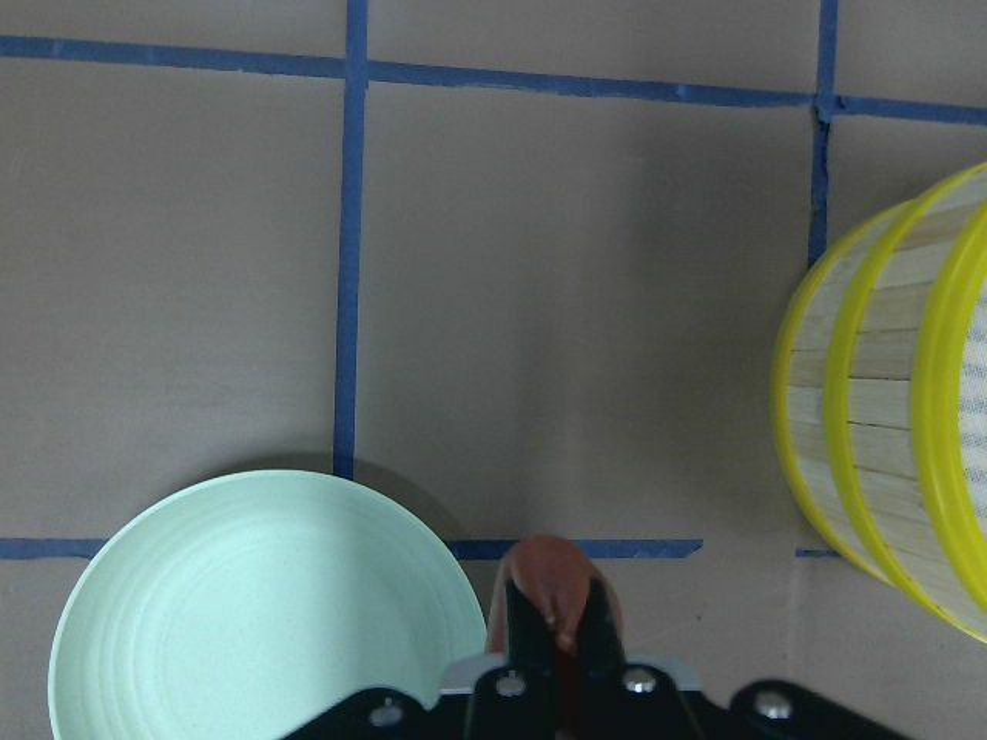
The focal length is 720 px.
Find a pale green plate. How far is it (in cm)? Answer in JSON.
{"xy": [266, 594], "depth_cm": 35.0}
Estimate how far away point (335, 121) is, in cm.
35.3
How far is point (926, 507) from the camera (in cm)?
27.6
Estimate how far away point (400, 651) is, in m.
0.36
